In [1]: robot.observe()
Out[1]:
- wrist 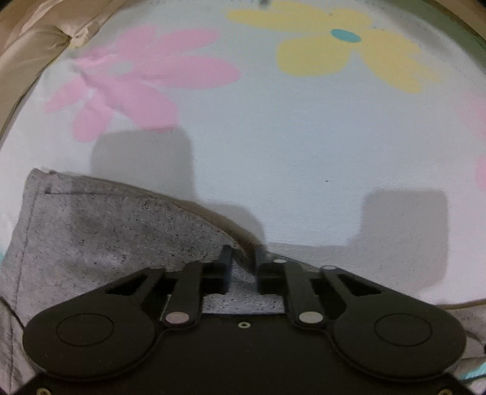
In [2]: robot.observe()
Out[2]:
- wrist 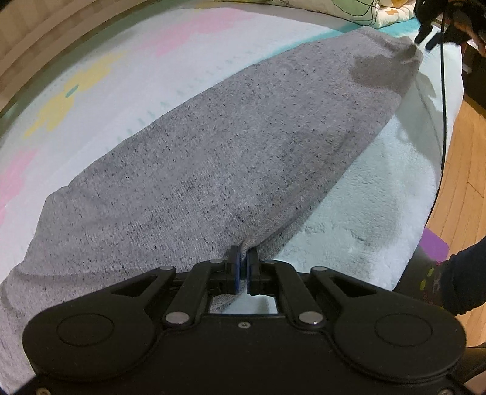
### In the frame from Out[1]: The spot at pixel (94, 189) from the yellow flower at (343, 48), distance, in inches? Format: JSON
{"value_in": 13.0}

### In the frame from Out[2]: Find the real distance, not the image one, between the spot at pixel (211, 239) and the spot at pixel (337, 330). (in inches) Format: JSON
{"value_in": 4.4}

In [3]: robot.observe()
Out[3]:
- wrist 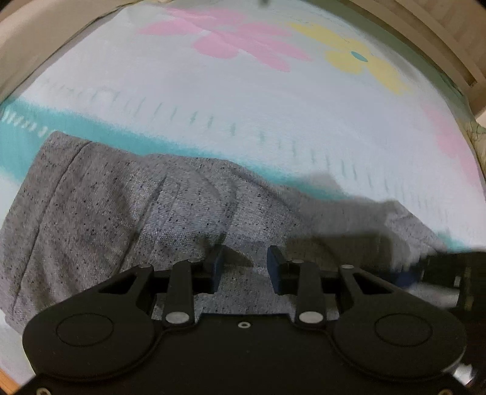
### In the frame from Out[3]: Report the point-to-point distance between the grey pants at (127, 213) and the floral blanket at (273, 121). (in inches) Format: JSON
{"value_in": 7.2}

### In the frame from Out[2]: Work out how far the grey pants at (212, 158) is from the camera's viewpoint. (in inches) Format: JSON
{"value_in": 7.0}

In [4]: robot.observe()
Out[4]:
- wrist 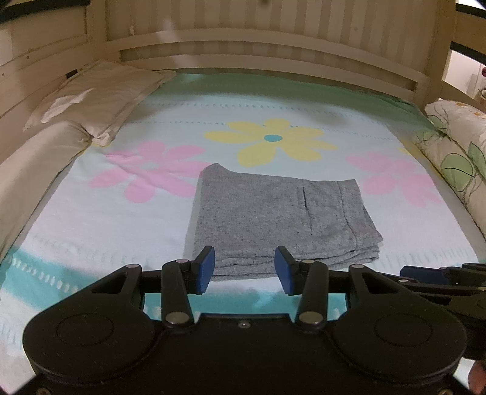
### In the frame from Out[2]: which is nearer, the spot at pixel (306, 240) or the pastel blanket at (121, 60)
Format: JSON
{"value": "spot at pixel (306, 240)"}

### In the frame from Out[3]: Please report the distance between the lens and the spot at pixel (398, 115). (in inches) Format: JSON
{"value_in": 14.6}

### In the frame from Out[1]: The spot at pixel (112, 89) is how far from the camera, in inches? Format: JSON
{"value_in": 8.2}

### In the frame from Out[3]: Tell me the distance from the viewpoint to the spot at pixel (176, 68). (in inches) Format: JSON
{"value_in": 9.4}

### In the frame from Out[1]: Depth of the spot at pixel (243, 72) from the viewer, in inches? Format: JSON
{"value_in": 8.2}

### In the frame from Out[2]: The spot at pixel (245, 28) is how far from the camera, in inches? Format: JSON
{"value_in": 14.8}

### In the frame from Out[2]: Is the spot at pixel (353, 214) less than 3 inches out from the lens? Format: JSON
{"value": false}

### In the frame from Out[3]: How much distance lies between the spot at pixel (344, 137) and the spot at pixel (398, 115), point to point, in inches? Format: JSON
{"value_in": 9.0}

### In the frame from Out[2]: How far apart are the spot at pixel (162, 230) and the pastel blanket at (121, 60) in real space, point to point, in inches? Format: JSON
{"value_in": 20.3}

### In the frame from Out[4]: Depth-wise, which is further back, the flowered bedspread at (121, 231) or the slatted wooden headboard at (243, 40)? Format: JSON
{"value": "slatted wooden headboard"}

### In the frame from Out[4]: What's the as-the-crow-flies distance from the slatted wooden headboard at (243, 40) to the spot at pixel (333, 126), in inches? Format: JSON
{"value_in": 26.8}

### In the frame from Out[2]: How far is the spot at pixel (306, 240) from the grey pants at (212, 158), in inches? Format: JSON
{"value_in": 3.9}

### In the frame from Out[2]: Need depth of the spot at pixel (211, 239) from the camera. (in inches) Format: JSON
{"value_in": 5.9}

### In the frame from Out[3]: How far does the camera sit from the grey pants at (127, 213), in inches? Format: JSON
{"value_in": 5.8}

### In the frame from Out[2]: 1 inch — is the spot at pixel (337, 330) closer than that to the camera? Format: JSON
{"value": false}

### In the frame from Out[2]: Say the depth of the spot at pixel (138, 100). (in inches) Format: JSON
{"value_in": 11.6}

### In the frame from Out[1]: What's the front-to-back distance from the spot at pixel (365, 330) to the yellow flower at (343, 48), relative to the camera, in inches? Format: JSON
{"value_in": 6.9}

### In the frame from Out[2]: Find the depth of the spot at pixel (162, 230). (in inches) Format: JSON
{"value_in": 6.1}

